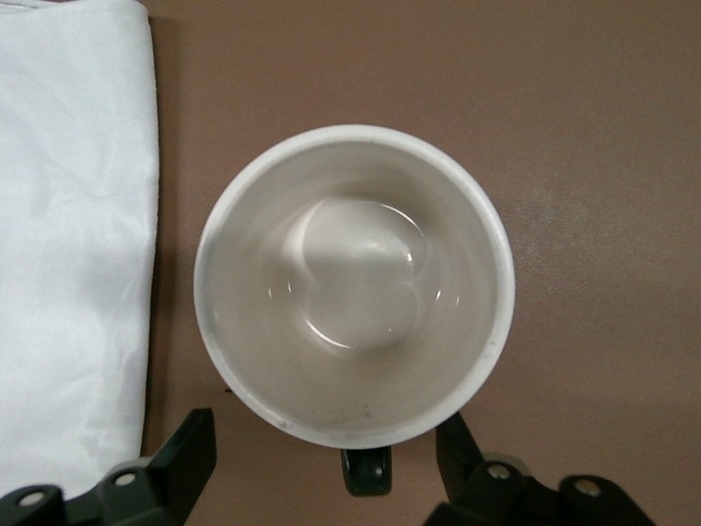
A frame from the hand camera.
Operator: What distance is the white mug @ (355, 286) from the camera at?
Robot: 20.1 centimetres
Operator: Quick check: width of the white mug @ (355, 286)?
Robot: 9.4 centimetres
